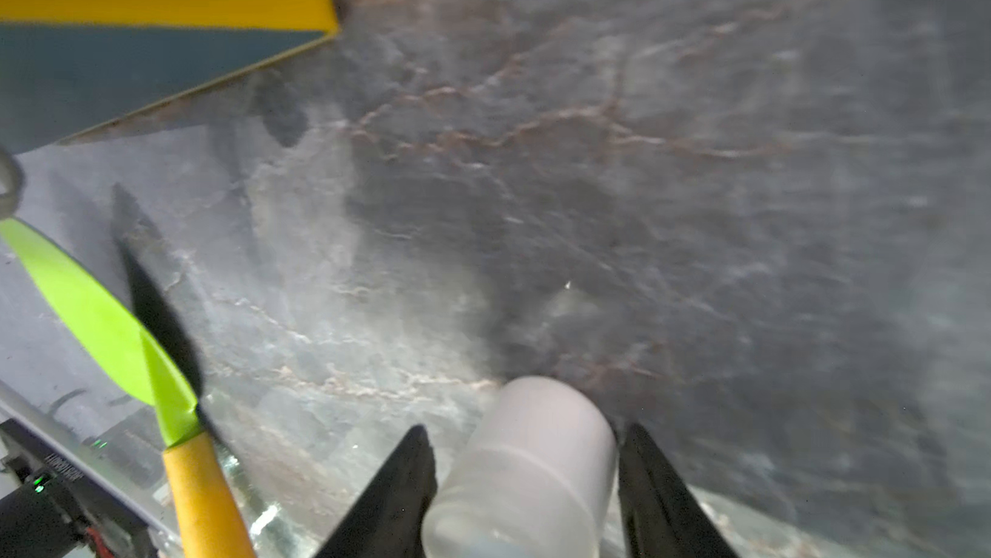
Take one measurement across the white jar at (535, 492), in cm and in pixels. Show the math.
Physical size: about 3.3 cm
Opposite edges: (448, 476), (606, 506)
Size in pixels = sqrt((606 - 448)^2 + (506 - 476)^2) = 161 px
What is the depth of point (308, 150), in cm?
10.5
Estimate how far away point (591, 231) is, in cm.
8.2
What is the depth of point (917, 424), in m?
0.069
